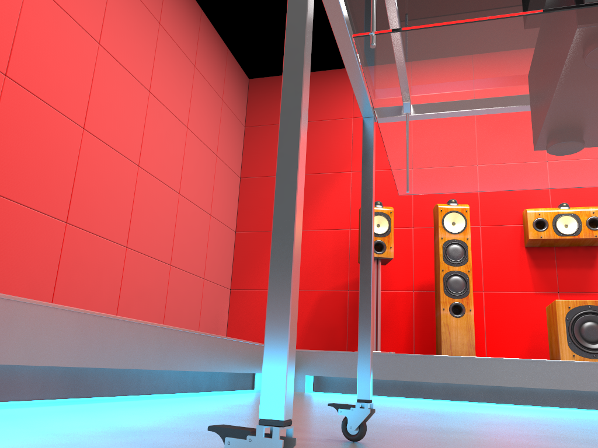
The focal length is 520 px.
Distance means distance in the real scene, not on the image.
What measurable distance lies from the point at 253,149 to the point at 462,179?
381 centimetres

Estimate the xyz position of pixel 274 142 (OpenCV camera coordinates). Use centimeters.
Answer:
(-22, -73, 461)

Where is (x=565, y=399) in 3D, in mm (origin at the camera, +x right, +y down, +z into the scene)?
(1513, 996, 2940)

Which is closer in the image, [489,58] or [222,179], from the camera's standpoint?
[489,58]

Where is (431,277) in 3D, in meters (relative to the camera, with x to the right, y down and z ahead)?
(1.00, 0.41, 3.91)

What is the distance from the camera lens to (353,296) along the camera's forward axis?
4.04m

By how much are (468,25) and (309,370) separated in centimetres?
287

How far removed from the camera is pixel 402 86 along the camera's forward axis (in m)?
0.66

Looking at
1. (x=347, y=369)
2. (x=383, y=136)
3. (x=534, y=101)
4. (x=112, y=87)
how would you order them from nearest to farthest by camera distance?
(x=534, y=101), (x=383, y=136), (x=112, y=87), (x=347, y=369)

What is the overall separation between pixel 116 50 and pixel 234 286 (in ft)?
6.97

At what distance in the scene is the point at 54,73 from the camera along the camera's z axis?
2447mm

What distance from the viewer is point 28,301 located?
4.05ft

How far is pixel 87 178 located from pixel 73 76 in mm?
511

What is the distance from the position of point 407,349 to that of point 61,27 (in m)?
3.00

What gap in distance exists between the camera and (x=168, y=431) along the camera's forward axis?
952 mm

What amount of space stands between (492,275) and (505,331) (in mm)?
403

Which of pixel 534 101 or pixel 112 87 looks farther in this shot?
pixel 112 87

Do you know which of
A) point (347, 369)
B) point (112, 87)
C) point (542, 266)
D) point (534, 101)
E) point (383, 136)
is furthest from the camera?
point (542, 266)

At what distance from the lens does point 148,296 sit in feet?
10.4

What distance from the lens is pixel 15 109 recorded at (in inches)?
87.3

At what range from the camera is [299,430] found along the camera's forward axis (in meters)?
1.10

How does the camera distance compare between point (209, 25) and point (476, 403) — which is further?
point (209, 25)

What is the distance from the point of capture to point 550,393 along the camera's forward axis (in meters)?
2.97
